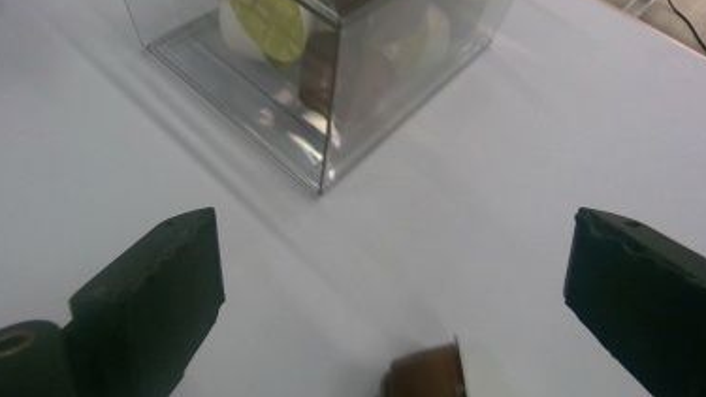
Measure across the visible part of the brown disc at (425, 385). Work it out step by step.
True size: about 3.1 cm
Edge pixels: (381, 385), (464, 385)
Size in pixels = 464 - 381 = 83 px
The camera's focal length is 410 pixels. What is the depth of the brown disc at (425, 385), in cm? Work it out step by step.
Depth = focal length * true size / size in pixels = 410 * 3.1 / 83 = 15.3 cm
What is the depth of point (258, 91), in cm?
25.3
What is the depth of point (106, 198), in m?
0.21
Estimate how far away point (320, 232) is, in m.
0.21
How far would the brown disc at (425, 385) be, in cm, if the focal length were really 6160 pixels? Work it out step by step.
Depth = focal length * true size / size in pixels = 6160 * 3.1 / 83 = 230.1 cm
